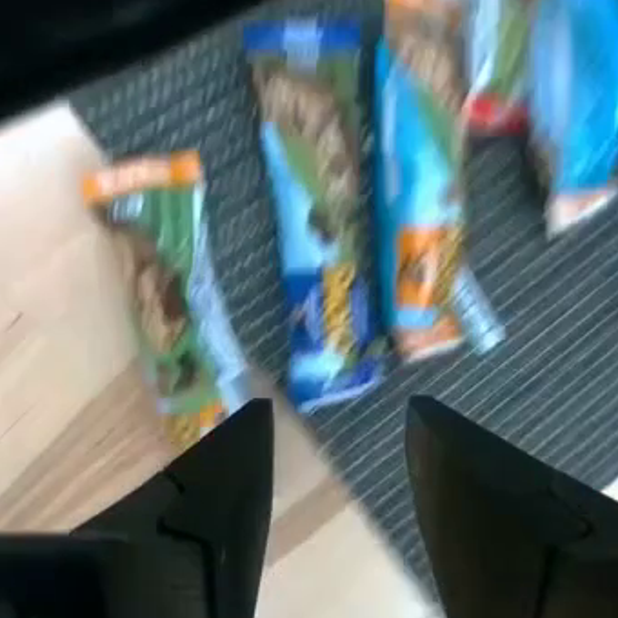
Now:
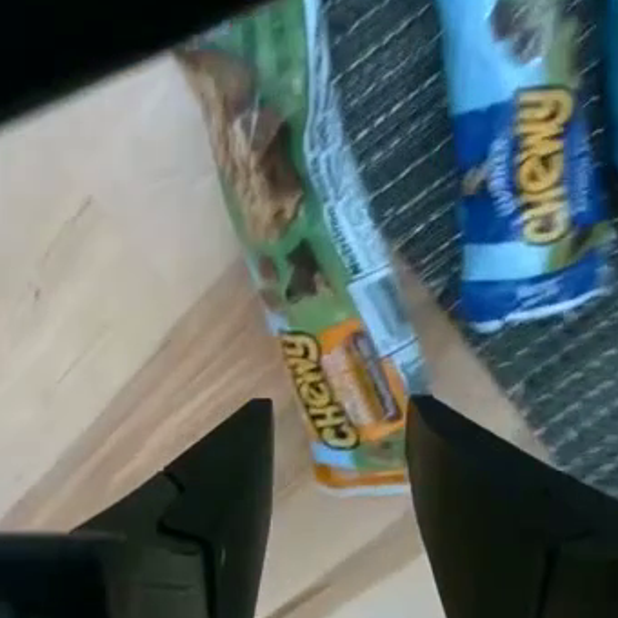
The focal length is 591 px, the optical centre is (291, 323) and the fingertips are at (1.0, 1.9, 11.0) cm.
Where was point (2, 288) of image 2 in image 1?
out of view
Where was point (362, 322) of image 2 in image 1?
[224, 405]
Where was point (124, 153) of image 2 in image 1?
[51, 284]
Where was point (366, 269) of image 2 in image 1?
[227, 369]
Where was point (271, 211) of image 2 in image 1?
[166, 332]
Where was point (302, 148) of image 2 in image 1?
[187, 288]
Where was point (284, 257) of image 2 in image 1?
[174, 361]
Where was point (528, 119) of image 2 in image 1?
[330, 278]
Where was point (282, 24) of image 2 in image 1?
[178, 214]
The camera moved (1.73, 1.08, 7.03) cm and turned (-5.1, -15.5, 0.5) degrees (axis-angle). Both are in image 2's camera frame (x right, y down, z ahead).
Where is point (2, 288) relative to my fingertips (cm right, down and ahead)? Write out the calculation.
Same point in image 1: out of view, so can't triangulate
Depth by eye ≈ 16.5 cm
Right of the camera = (x − centre x) × depth / focal length = (2 − 291) × 16.5 / 591 = -8.1 cm
Down from the camera = (y − centre y) × depth / focal length = (288 − 323) × 16.5 / 591 = -1.0 cm
From the fingertips = (right, down, depth) − fingertips = (-8.1, -1.0, 16.5) − (1.0, 1.9, 11.0) = (-9.1, -2.9, 5.5) cm
Between the fingers? no
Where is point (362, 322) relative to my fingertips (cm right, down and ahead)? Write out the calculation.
Same point in image 1: (224, 405)
Lens distortion: small
With the camera's turn undone = (224, 405) rotated by (5.1, 15.5, -0.5) degrees = (385, 352)
Shift in y = 352 − 322 = 30 px
Pixels from centre = 352 − 323 = 29 px
Depth = (focal length × move down − pixels from centre × move ahead) / shift = (591 × 1.08 − 29 × 7.03) / 30 = (638.28 − 203.87) / 30 = 434.41 / 30 = 14.5 cm
Right of the camera = (x − centre x) × depth / focal length = (362 − 291) × 14.5 / 591 = 1.7 cm
Down from the camera = (y − centre y) × depth / focal length = (322 − 323) × 14.5 / 591 = 0.0 cm
From the fingertips = (right, down, depth) − fingertips = (1.7, 0.0, 14.5) − (1.0, 1.9, 11.0) = (0.7, -1.9, 3.5) cm
Between the fingers? no
